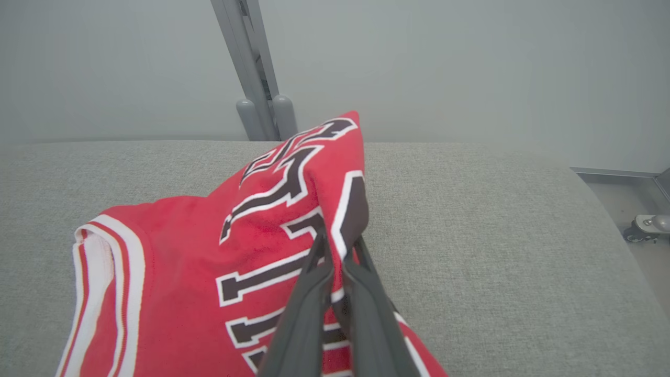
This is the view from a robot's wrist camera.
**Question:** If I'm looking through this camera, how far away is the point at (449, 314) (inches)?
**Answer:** Depth: 7 in.

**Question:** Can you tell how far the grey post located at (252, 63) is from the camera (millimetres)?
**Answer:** The grey post located at (252, 63) sits about 491 mm away.

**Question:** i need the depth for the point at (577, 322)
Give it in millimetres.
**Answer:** Roughly 184 mm from the viewpoint.

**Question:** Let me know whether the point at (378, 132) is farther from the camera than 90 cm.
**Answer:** Nope

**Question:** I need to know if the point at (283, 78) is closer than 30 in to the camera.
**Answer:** Yep

